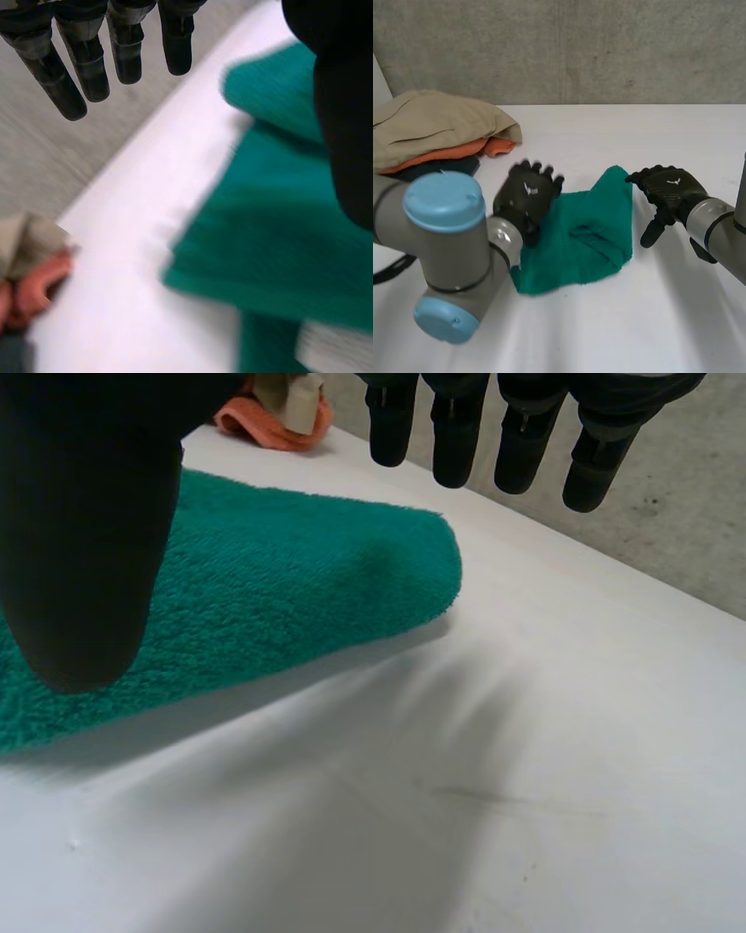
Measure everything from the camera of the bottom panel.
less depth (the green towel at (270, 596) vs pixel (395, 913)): pixel (395, 913)
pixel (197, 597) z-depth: 15.0 cm
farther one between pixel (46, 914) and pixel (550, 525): pixel (550, 525)
